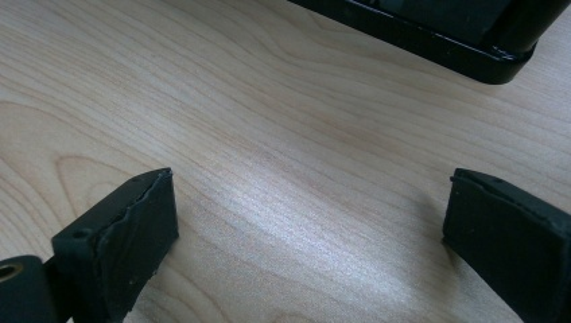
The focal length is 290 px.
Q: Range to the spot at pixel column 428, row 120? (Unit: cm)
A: 11.8 cm
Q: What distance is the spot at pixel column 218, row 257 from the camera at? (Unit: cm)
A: 9.4 cm
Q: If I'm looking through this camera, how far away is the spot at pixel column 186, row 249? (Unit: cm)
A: 9.5 cm
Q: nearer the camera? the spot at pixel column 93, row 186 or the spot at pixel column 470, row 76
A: The spot at pixel column 93, row 186
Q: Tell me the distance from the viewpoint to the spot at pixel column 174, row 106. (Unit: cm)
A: 12.2 cm
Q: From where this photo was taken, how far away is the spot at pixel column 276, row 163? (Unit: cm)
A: 11.0 cm
